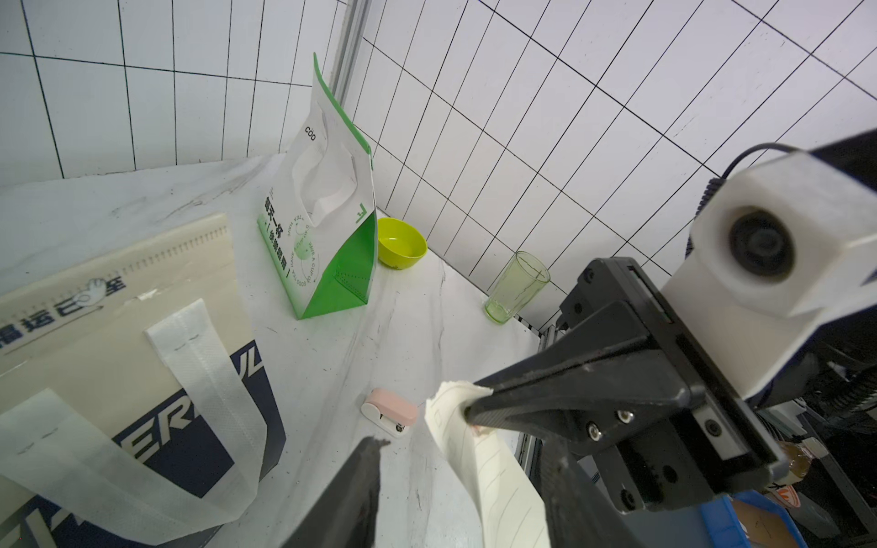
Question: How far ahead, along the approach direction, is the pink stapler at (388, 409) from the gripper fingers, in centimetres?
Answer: About 20.7cm.

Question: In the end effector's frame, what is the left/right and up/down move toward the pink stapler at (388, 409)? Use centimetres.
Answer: Left: 8.0cm, down: 22.2cm.

